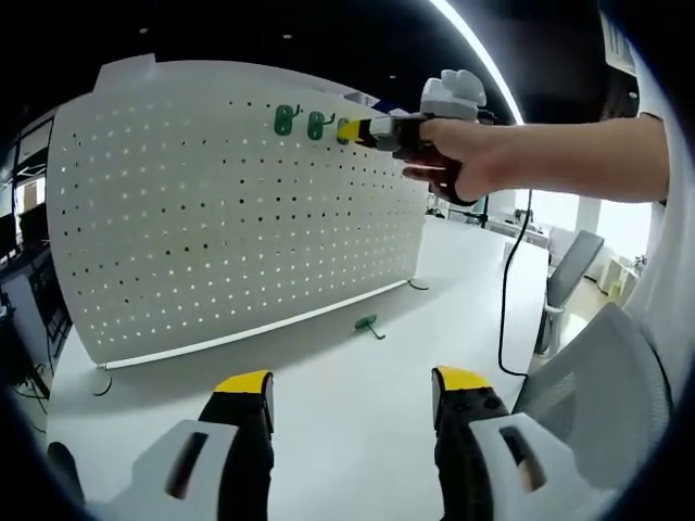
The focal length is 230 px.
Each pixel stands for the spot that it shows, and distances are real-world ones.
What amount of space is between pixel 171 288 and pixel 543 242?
12.170 ft

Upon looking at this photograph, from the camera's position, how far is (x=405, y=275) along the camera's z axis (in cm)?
56.9

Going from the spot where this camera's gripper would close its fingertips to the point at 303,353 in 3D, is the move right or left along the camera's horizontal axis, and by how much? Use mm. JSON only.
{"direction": "left", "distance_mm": 65}

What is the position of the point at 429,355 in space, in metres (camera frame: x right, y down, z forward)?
(0.123, 0.139, 0.323)

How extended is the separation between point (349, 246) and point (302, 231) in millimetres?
101

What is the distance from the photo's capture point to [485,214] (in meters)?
1.914

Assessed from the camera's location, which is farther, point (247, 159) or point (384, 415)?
point (247, 159)

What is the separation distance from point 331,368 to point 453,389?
9.52 inches

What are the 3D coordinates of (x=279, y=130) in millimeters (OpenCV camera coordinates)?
(-93, -178, 256)

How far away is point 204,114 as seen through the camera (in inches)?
7.29

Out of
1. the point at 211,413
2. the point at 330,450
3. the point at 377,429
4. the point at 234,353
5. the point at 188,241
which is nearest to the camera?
the point at 211,413

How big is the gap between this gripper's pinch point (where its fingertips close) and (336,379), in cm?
17.8

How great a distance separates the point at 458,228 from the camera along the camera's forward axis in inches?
61.19

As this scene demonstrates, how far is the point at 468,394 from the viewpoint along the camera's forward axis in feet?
0.230

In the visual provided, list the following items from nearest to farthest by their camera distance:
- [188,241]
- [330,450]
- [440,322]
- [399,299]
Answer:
[330,450], [188,241], [440,322], [399,299]

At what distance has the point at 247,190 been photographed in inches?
10.25

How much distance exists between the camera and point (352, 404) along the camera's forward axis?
0.235 m

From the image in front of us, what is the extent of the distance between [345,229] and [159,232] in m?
0.291

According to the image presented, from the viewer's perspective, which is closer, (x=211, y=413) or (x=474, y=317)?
(x=211, y=413)

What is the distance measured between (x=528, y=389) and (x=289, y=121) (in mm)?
523

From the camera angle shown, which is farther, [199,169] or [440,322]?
[440,322]

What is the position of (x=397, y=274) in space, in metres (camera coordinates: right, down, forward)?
(0.114, 0.020, 0.544)

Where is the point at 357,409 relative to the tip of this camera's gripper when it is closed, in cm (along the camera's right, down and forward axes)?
(1.1, 11.6, 10.4)

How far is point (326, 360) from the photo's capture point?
303mm

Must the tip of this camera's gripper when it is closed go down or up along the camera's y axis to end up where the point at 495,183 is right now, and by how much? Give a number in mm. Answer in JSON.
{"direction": "up", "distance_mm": 126}

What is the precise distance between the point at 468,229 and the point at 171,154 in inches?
71.57

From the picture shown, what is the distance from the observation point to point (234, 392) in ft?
0.261
